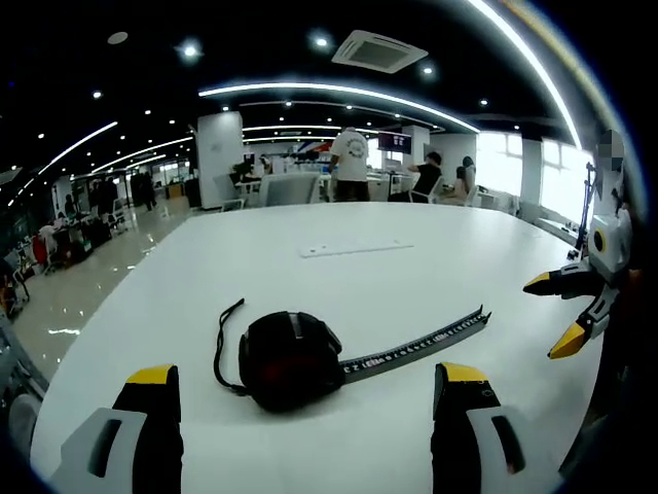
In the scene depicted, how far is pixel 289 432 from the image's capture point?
144 mm

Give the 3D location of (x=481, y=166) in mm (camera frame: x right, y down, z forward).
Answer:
(4173, -2361, 3946)

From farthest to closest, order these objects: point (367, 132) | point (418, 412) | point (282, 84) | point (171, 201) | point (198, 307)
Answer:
1. point (367, 132)
2. point (171, 201)
3. point (282, 84)
4. point (198, 307)
5. point (418, 412)

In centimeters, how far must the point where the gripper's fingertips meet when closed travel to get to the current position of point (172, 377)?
8.1

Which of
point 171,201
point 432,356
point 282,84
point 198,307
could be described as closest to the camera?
point 432,356

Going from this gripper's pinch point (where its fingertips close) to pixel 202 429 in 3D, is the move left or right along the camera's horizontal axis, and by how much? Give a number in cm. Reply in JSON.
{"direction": "left", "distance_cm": 10.7}

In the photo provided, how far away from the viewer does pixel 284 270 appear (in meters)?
0.404

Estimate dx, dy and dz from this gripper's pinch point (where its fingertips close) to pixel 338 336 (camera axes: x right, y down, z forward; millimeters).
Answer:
(24, 33, 137)

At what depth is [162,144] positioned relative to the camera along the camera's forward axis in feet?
13.622

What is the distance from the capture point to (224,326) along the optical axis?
265mm

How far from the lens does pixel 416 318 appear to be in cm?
27.3

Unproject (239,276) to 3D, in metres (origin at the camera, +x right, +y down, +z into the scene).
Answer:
(-0.140, 0.030, 0.382)

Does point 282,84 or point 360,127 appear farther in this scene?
point 360,127

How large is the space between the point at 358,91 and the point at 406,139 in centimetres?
242.2

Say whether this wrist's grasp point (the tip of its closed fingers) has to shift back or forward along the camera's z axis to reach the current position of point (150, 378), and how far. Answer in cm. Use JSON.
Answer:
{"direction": "back", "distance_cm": 5.2}

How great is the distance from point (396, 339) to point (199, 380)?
0.760 ft

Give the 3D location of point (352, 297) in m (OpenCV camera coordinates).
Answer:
(0.055, 0.057, 0.323)

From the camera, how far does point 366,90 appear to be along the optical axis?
3193mm

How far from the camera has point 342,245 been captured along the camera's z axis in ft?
1.654

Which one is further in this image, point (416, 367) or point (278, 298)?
point (278, 298)

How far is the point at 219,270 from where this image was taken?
1.325 feet

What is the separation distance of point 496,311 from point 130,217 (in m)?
5.692

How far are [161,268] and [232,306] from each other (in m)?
0.261

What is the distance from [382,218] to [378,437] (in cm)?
67.8

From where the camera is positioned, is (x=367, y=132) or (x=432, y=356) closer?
(x=432, y=356)

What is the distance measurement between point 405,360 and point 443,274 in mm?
239

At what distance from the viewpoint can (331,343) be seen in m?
0.182
